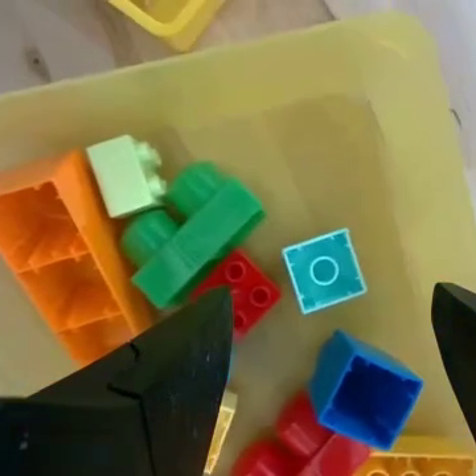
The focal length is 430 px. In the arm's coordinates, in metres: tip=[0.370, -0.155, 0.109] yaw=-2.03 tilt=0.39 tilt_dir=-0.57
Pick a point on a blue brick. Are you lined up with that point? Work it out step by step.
Blue brick: pixel (320, 259)
Going straight down, the gripper lands at: (315, 284)
Gap right in the image ~ 0.002 m
Gap up in the image ~ 0.011 m
Image right, in the arm's axes = (cos(yaw), sin(yaw)) = (cos(-2.03), sin(-2.03)) = (-0.443, -0.896)
Image up, in the arm's axes = (-sin(yaw), cos(yaw)) = (0.896, -0.443)
Move = gap right * image right + gap up * image up = 0.002 * (-0.443, -0.896) + 0.011 * (0.896, -0.443) = (0.009, -0.007) m
New position = tip + move = (0.370, -0.155) + (0.009, -0.007) = (0.379, -0.162) m
Distance to move = sqrt(0.009**2 + (-0.007)**2) = 0.011 m
Lined up (within 0.02 m)? 0.011 < 0.02, so yes
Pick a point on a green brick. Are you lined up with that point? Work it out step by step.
Green brick: pixel (123, 158)
Going straight down, the gripper lands at: (315, 284)
Gap right in the image ~ -0.084 m
Gap up in the image ~ 0.054 m
Image right, in the arm's axes = (cos(yaw), sin(yaw)) = (cos(-2.03), sin(-2.03)) = (-0.443, -0.896)
Image up, in the arm's axes = (-sin(yaw), cos(yaw)) = (0.896, -0.443)
Move = gap right * image right + gap up * image up = -0.084 * (-0.443, -0.896) + 0.054 * (0.896, -0.443) = (0.086, 0.051) m
New position = tip + move = (0.370, -0.155) + (0.086, 0.051) = (0.456, -0.104) m
Distance to move = sqrt(0.086**2 + 0.051**2) = 0.100 m
Lined up (within 0.02 m)? 0.100 >= 0.02, so no
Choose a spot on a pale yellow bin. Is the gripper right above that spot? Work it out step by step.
Pale yellow bin: pixel (311, 106)
Going straight down, the gripper lands at: (315, 284)
Gap right in the image ~ -0.001 m
Gap up in the image ~ 0.091 m
Image right, in the arm's axes = (cos(yaw), sin(yaw)) = (cos(-2.03), sin(-2.03)) = (-0.443, -0.896)
Image up, in the arm's axes = (-sin(yaw), cos(yaw)) = (0.896, -0.443)
Move = gap right * image right + gap up * image up = -0.001 * (-0.443, -0.896) + 0.091 * (0.896, -0.443) = (0.082, -0.039) m
New position = tip + move = (0.370, -0.155) + (0.082, -0.039) = (0.452, -0.194) m
Distance to move = sqrt(0.082**2 + (-0.039)**2) = 0.091 m
Lined up (within 0.02 m)? 0.091 >= 0.02, so no
